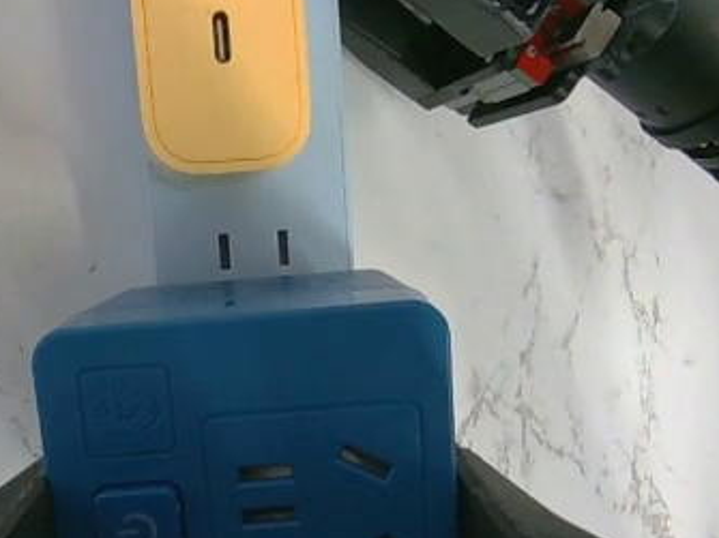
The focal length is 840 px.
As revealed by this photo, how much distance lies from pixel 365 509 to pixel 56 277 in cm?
10.1

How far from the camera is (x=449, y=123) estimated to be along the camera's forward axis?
280mm

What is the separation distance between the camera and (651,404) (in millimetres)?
375

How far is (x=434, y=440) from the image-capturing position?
0.389 feet

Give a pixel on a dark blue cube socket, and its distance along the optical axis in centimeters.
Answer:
(250,476), 11.5 centimeters

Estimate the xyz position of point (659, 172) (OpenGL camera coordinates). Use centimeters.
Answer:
(12.7, 4.0, -37.9)

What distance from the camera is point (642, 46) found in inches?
7.26

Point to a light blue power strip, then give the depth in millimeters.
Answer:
[256, 232], 174 millimeters

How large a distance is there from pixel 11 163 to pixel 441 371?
0.110 metres

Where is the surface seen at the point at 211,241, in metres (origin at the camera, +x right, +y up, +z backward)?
(-0.031, 0.006, -0.172)

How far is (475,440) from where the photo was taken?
0.947 feet

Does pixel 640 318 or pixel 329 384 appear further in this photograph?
pixel 640 318

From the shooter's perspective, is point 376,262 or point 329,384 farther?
point 376,262

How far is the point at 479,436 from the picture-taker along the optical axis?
0.953ft

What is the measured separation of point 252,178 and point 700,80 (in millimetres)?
108

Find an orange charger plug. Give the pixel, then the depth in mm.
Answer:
[219, 37], 148 mm

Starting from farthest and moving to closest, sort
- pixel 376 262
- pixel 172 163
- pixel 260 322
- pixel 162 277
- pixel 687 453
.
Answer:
1. pixel 687 453
2. pixel 376 262
3. pixel 162 277
4. pixel 172 163
5. pixel 260 322

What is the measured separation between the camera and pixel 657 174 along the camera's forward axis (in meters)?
0.377

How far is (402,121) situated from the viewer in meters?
0.264

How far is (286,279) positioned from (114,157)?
5.7 centimetres
